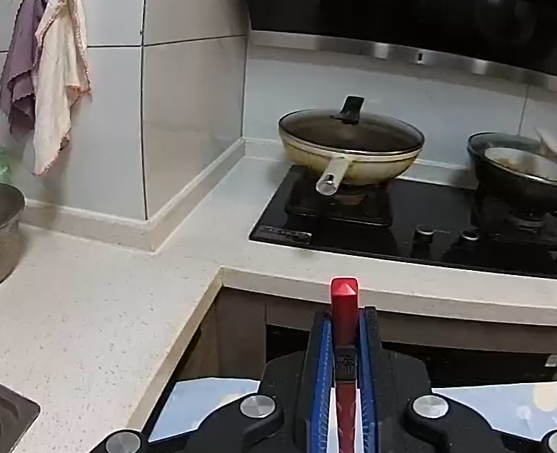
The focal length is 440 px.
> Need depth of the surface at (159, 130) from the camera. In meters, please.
0.747
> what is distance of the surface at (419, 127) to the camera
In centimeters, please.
114.5
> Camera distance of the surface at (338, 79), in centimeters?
113.9
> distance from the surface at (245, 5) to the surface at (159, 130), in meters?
0.533
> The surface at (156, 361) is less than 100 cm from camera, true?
Yes
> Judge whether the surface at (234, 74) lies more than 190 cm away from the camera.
No
